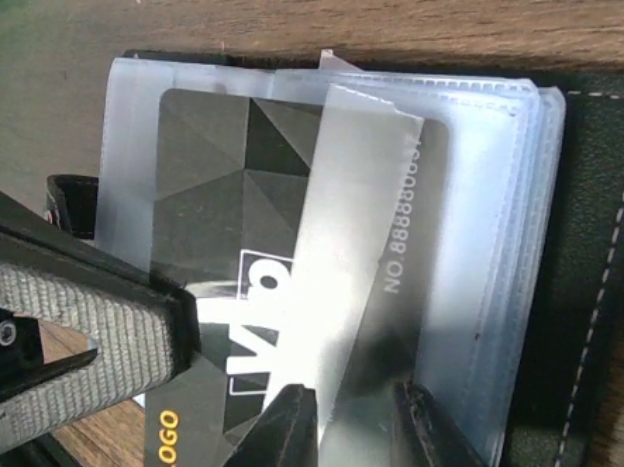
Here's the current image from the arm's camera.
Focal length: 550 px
### Distance between the spot at (403,440) and the spot at (223,193) please
Give it in centimeters. Answer in a sentence.
The distance separating the spot at (403,440) and the spot at (223,193) is roughly 5.6 cm.

### Next: depth of the spot at (135,432) minus depth of the spot at (89,248). Give it in centimeters. Answer in a sentence.
In this image, the spot at (135,432) is behind the spot at (89,248) by roughly 6.7 cm.

### Quick one: the spot at (437,411) nearer the lens than the spot at (242,107)?
yes

### what is the distance from camera to the spot at (223,193) minus the distance to the spot at (403,440)
Give it in centimeters. Answer in a sentence.
Relative to the camera, the spot at (223,193) is deeper than the spot at (403,440) by 2.8 cm.

### What depth would a depth sensor at the camera report for the spot at (320,218)? Give it in centimeters. Answer in a sentence.
The camera is separated from the spot at (320,218) by 9.9 cm.

### I'm wondering how far the spot at (135,432) is from the spot at (242,107). Give it in centimeters. Answer in a sentence.
The distance from the spot at (242,107) to the spot at (135,432) is 13.0 cm.

